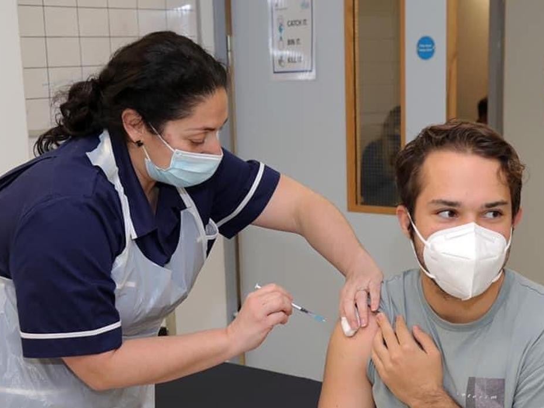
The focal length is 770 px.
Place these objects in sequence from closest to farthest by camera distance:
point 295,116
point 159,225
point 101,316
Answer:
point 101,316 < point 159,225 < point 295,116

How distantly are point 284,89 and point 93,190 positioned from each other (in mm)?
1779

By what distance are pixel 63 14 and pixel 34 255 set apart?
1706 millimetres

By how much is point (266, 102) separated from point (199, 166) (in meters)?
1.64

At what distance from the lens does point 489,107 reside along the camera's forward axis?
9.83ft

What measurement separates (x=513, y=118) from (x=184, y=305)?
1.89 m

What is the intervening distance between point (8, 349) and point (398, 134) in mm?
1670

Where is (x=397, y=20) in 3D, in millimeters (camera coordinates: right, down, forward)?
(435, -634, 2692)

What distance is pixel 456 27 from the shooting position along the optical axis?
2602 mm

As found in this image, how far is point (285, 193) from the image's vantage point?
1.90 meters

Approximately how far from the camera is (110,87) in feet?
4.91

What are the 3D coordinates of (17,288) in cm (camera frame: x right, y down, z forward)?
(-45, 15, 134)

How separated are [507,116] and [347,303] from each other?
2.59 metres

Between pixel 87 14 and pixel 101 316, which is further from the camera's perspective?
pixel 87 14

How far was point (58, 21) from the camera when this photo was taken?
2769 millimetres

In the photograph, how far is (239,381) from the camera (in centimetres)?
252

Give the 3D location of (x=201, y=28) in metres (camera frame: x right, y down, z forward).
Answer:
(-0.29, -0.71, 3.14)

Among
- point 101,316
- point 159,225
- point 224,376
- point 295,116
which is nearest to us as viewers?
point 101,316

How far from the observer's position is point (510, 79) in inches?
151

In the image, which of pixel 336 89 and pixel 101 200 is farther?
pixel 336 89

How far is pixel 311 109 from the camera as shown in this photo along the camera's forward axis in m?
3.01

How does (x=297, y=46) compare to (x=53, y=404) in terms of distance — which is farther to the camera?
(x=297, y=46)

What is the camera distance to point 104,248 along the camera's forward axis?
1.37m
